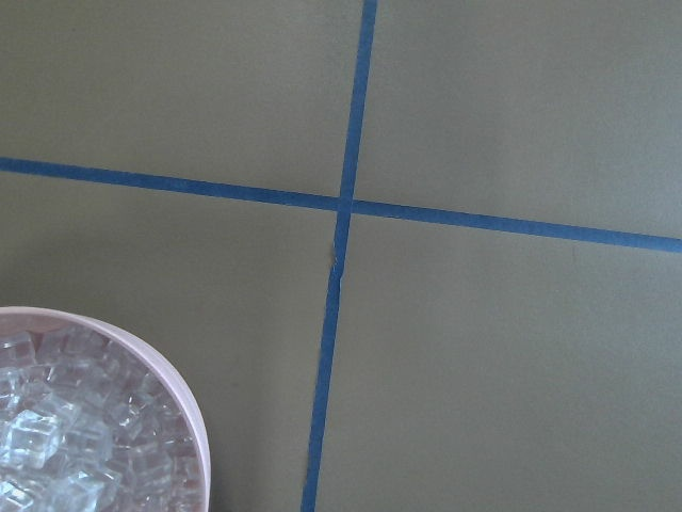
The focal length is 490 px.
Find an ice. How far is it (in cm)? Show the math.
Position in the image: (17, 351)
Edges: (15, 334), (18, 366)
Size in the image = √((18 - 15)² + (366 - 334)²) = 32 px
Real size ≈ 2.1 cm
Depth = focal length · real size / size in the image = 490 · 2.1 / 32 = 32.2 cm
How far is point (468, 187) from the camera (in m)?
0.364
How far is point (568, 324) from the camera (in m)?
0.362
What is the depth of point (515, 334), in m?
0.362
